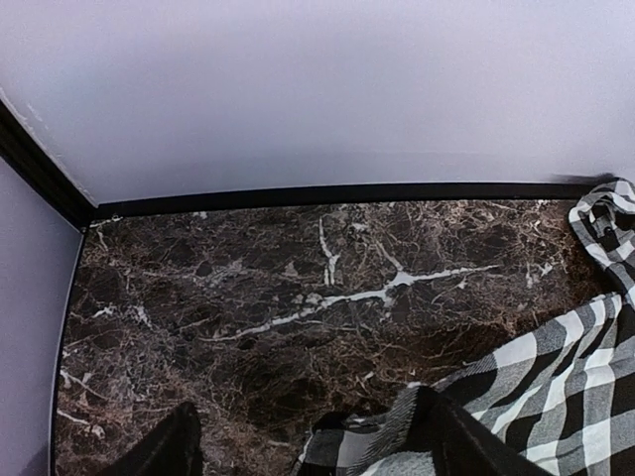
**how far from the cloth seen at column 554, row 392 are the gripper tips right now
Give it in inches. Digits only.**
10.3

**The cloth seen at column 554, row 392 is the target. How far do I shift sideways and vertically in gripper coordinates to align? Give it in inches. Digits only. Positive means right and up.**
(8.3, -5.0)

